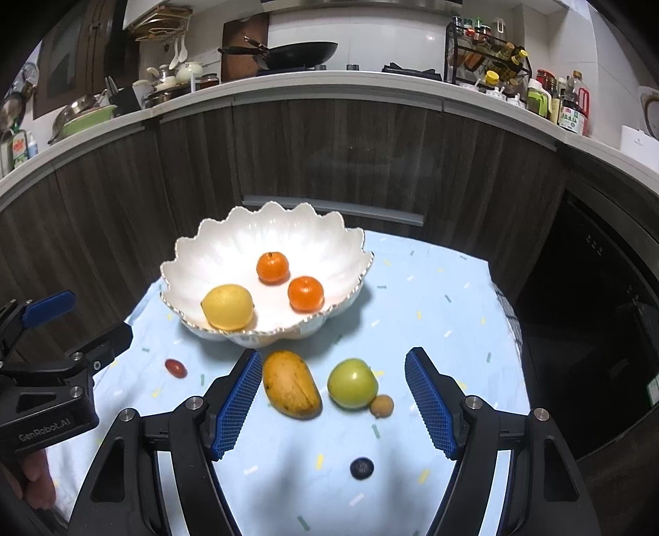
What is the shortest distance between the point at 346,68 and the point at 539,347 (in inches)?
41.91

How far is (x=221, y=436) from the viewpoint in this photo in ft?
0.209

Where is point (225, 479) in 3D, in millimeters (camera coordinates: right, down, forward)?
(-96, 174, 161)

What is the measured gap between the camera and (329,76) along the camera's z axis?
1.526ft

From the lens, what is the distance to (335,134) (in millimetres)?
587

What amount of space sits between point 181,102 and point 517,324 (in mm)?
1040

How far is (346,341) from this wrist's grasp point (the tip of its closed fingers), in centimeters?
17.0

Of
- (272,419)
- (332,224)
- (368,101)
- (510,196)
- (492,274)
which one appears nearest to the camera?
(272,419)

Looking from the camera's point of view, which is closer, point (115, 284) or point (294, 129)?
point (294, 129)

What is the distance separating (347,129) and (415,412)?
640 millimetres

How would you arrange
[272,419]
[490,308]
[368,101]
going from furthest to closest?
[368,101] > [490,308] > [272,419]

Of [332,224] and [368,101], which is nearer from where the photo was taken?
[332,224]

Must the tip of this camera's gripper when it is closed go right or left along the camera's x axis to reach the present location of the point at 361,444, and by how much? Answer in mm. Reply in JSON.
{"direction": "right", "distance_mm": 25}

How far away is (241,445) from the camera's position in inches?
7.59

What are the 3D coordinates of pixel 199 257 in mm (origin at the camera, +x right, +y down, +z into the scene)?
(-207, -42, 353)

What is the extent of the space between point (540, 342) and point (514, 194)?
1.516ft

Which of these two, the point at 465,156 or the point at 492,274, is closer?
the point at 465,156

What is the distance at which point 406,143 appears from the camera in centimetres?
56.0

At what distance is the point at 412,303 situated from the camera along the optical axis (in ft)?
1.132

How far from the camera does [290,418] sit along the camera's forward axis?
220mm

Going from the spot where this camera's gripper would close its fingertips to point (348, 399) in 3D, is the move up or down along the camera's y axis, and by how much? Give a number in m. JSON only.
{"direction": "down", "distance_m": 0.066}

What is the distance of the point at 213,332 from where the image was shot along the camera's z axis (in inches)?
8.86

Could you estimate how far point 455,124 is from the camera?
48.8 centimetres

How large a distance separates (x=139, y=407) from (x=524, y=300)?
3.210ft

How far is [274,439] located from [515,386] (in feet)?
0.894

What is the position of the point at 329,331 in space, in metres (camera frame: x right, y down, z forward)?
(-0.004, 0.057, 0.307)

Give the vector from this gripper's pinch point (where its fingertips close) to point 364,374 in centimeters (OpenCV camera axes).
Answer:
(2.7, 4.3, 8.7)
